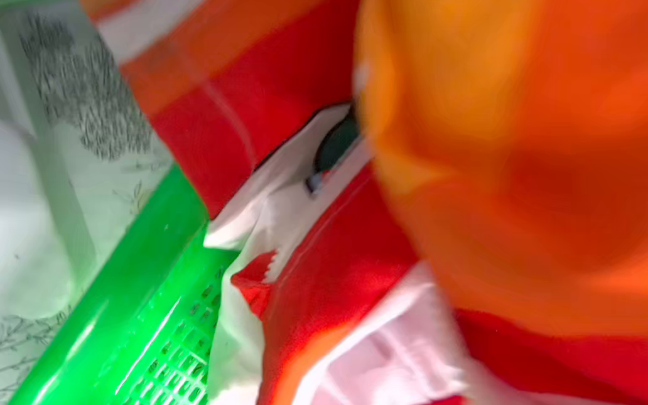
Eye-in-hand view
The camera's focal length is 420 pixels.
| the spot at (150,227) camera range | 11.6 centimeters |
| camera-nearest of the spot at (199,400) and the spot at (43,375) | The spot at (43,375) |
| measured depth of the spot at (141,284) | 11.7 centimeters |
| estimated depth of the spot at (174,360) | 21.1 centimeters |
| real distance the spot at (1,311) to the spot at (150,227) | 13.2 centimeters |
